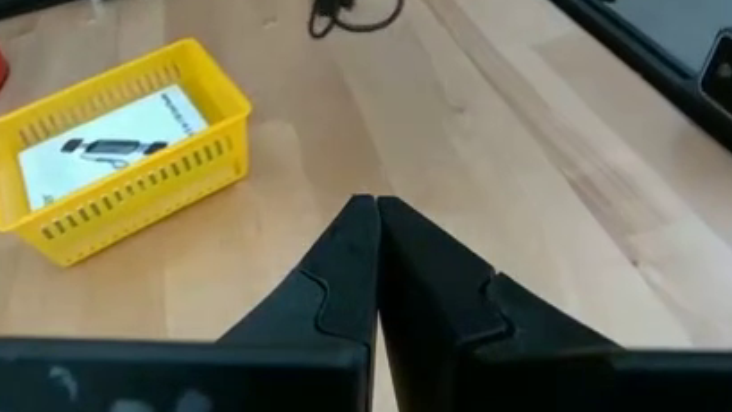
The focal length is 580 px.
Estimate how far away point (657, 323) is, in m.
0.26
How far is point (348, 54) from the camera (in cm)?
47.0
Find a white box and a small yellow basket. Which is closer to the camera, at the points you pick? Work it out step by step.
White box: pixel (126, 135), depth ≈ 37.6 cm
Small yellow basket: pixel (117, 205), depth ≈ 33.2 cm
Compare the depths: 33.2 < 37.6
Answer: small yellow basket
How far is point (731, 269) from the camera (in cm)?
27.5
